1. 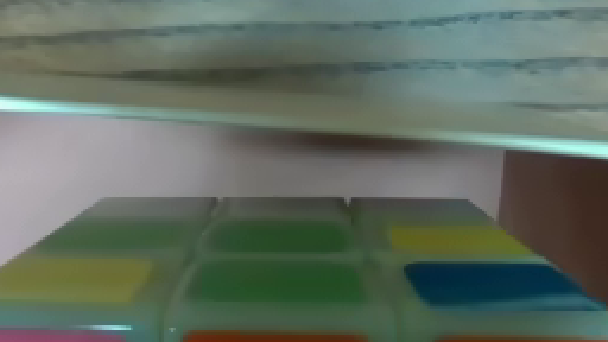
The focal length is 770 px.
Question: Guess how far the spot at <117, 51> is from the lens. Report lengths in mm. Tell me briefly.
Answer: About 187 mm.

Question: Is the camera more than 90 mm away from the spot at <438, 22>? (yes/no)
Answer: yes

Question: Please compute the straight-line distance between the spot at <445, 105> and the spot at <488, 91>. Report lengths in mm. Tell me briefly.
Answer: Close to 11 mm.

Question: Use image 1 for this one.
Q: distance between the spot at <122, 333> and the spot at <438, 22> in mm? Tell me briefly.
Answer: 140 mm

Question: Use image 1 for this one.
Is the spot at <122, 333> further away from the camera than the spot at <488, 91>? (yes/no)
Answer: no

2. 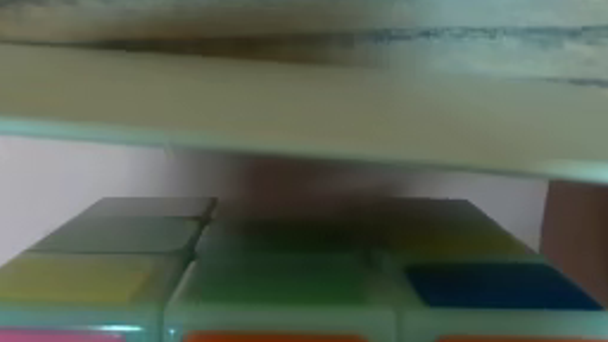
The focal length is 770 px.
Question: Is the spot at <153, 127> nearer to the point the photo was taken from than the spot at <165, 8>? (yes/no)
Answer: yes

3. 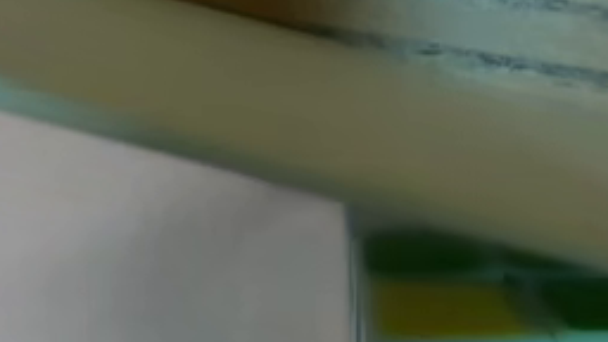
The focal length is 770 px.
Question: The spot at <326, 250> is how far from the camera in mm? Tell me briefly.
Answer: Close to 133 mm.

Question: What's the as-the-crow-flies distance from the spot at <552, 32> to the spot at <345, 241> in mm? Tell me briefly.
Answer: Around 48 mm.

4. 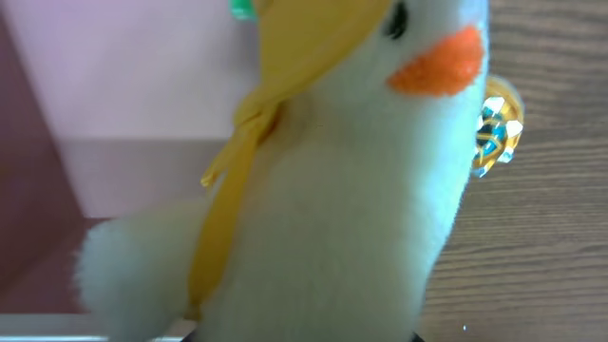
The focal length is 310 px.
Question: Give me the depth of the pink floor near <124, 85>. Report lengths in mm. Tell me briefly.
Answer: It's about 178 mm away.

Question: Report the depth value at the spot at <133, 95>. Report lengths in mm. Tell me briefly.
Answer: About 181 mm.

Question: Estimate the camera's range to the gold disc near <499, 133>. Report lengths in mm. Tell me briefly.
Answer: Depth: 151 mm.

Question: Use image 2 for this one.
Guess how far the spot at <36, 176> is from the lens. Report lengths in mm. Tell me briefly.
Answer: The depth is 159 mm.

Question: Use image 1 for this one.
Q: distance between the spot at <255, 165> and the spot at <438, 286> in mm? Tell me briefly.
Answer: About 123 mm apart.

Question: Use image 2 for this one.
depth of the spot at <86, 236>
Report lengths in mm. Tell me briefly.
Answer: Close to 91 mm.

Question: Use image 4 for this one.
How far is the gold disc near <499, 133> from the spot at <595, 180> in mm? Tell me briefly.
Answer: 114 mm

